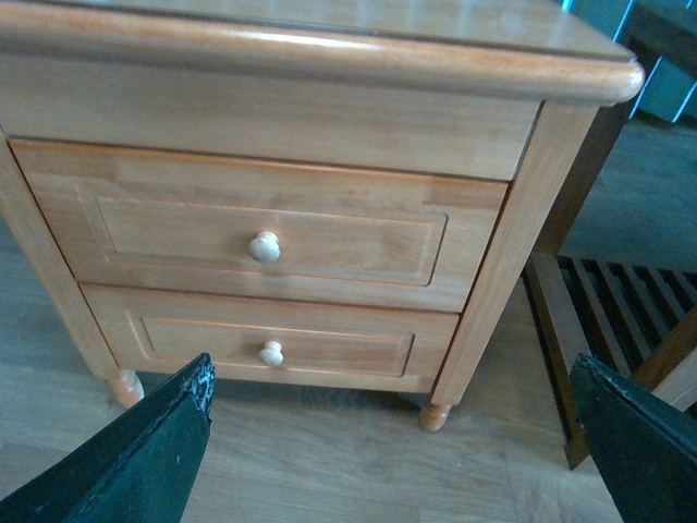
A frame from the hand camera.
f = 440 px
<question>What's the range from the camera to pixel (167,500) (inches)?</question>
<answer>~3.1in.</answer>
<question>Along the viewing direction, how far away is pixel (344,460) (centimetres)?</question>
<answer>~57.2cm.</answer>
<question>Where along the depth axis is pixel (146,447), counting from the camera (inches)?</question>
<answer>~2.8in.</answer>
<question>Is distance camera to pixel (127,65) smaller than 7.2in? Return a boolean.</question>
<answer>False</answer>
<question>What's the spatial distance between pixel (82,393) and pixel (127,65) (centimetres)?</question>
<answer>~51.8cm.</answer>
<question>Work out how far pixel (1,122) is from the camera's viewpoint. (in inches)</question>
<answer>~11.7in.</answer>
